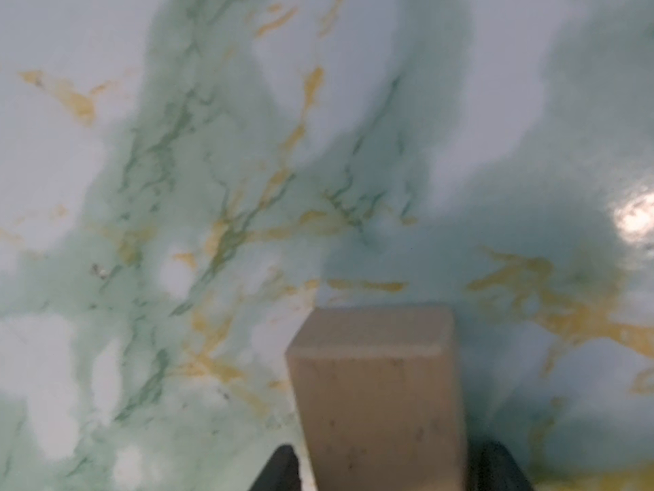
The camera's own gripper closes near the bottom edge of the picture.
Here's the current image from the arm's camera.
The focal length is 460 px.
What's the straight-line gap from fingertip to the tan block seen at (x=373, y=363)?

3.5 cm.

